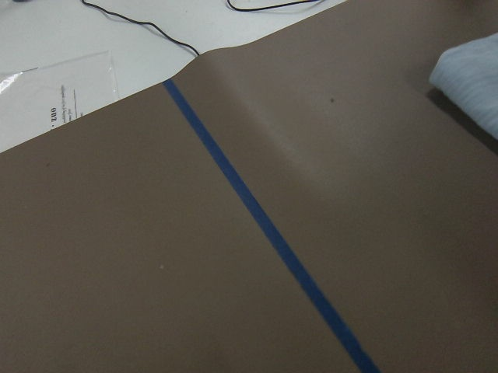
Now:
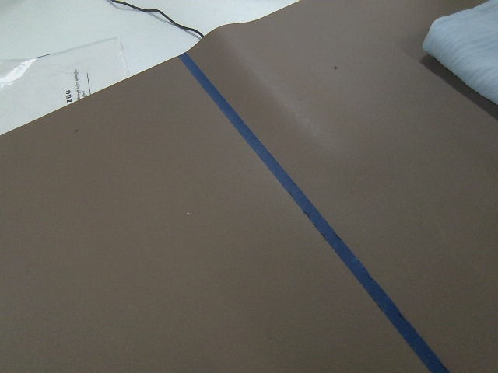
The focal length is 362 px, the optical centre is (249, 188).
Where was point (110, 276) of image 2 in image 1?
[69, 340]
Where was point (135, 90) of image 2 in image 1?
[114, 120]
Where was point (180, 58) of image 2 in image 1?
[164, 85]
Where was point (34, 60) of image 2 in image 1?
[20, 74]
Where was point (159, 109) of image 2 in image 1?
[139, 142]
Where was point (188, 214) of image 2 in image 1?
[161, 268]
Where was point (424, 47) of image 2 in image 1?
[431, 81]
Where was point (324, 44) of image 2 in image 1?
[322, 73]
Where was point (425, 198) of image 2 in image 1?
[426, 260]
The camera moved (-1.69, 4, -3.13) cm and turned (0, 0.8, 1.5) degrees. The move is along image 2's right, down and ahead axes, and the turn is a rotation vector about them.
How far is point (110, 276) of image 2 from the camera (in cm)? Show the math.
In image 1: (69, 340)
Lens distortion: small
With the camera's turn undone = (69, 340) rotated by (0, -0.8, -1.5) degrees = (67, 346)
Disparity in y = 346 - 276 = 70 px
Pixels from centre = 346 - 188 = 158 px
Depth = (focal length * move down - pixels from centre * move ahead) / disparity = (362 * 4 - 158 * (-3.13)) / 70 = (1448 - (-494.54)) / 70 = 1942.54 / 70 = 27.8 cm
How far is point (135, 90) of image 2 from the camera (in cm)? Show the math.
In image 1: (114, 120)
Lens distortion: small
With the camera's turn undone = (114, 120) rotated by (0, -0.8, -1.5) degrees = (106, 123)
Disparity in y = 123 - 90 = 33 px
Pixels from centre = 123 - 188 = -65 px
Depth = (focal length * move down - pixels from centre * move ahead) / disparity = (362 * 4 - (-65) * (-3.13)) / 33 = (1448 - 203.45) / 33 = 1244.55 / 33 = 37.7 cm
